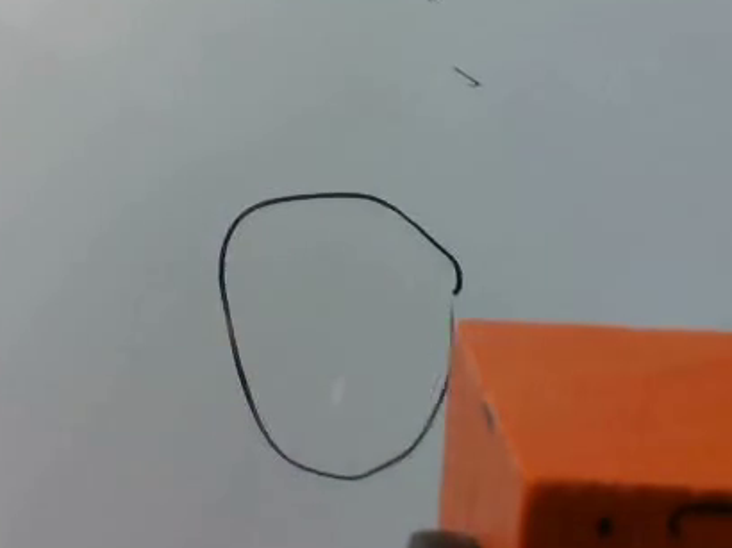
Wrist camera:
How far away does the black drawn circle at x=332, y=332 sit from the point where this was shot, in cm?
39.5 cm

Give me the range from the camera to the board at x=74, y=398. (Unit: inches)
14.7 in

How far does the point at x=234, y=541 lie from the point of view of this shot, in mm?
366 mm

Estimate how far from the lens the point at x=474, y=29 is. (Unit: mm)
447 mm

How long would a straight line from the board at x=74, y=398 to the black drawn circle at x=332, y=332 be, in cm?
9.5 cm

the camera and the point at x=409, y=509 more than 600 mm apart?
no

